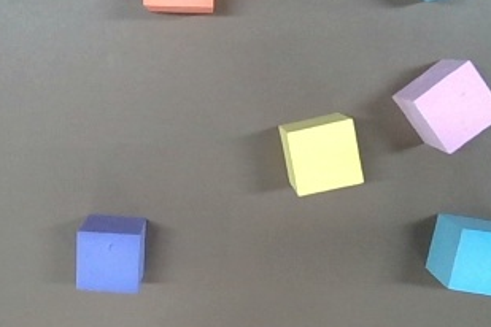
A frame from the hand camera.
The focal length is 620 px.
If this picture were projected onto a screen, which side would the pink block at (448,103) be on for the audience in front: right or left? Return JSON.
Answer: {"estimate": "right"}
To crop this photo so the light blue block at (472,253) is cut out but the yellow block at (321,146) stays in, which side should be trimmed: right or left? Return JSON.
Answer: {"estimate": "right"}
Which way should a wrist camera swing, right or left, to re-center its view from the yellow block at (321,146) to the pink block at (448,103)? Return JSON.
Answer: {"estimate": "right"}
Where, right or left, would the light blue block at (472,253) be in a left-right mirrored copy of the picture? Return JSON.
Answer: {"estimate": "left"}
